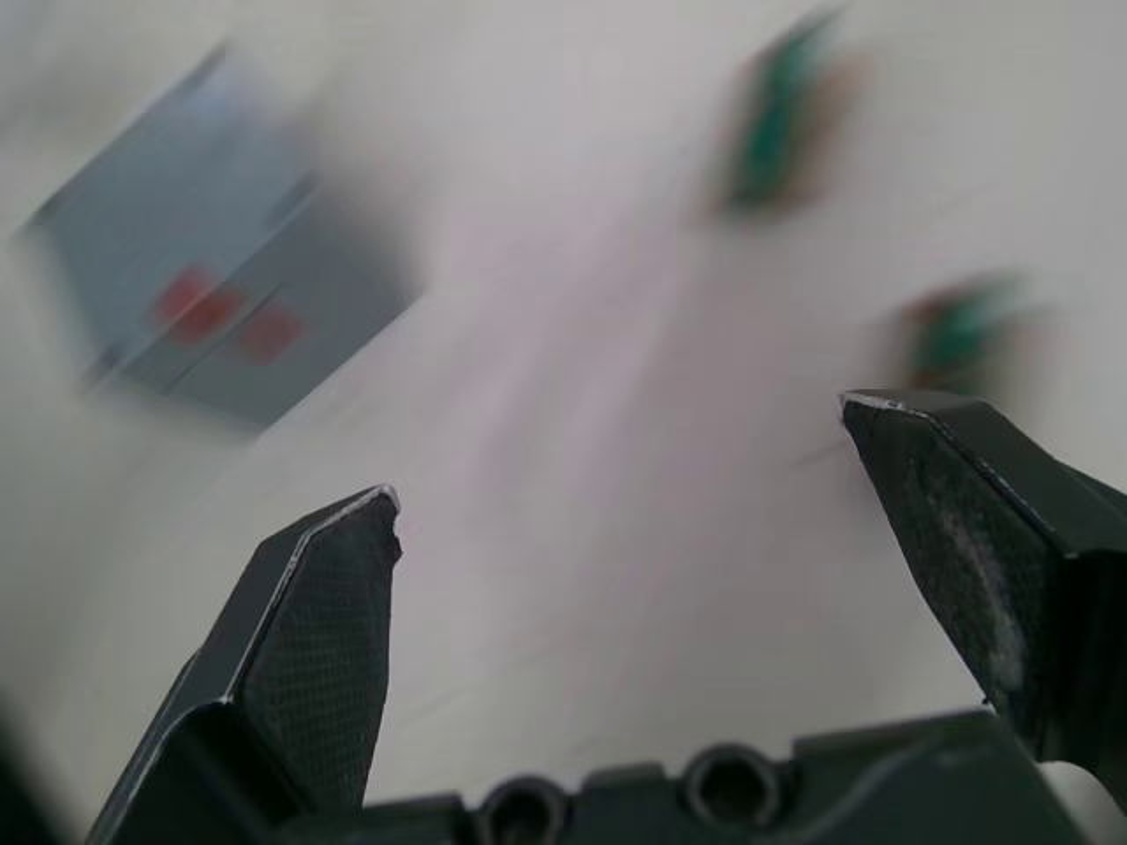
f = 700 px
### Could you tell me whether the box would fit into a gap 0.15 metres wide?
yes

### distance from camera to the box? In m, please. Round it. Tell me briefly.
Depth: 0.16 metres.

